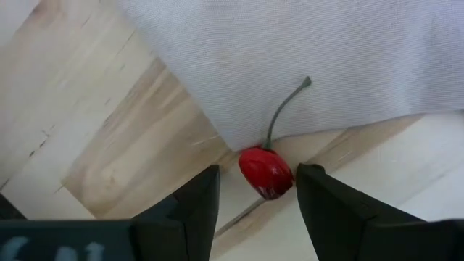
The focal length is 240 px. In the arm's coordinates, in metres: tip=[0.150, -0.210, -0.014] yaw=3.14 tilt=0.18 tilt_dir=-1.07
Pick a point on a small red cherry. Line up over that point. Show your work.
Small red cherry: at (266, 172)
Going straight down, the gripper lands at: (256, 174)
Gap right in the image: about 0.004 m
Gap up in the image: about 0.006 m
Image right, in the arm's axes = (cos(yaw), sin(yaw)) = (cos(3.14), sin(3.14)) = (-1.000, 0.002)
Image up, in the arm's axes = (-sin(yaw), cos(yaw)) = (-0.002, -1.000)
Move = gap right * image right + gap up * image up = 0.004 * (-1.000, 0.002) + 0.006 * (-0.002, -1.000) = (-0.004, -0.006) m
New position = tip + move = (0.150, -0.210) + (-0.004, -0.006) = (0.146, -0.216) m
Length of the move = sqrt((-0.004)^2 + (-0.006)^2) = 0.007 m
Lined up already (within 0.02 m)? 0.007 < 0.02, so yes
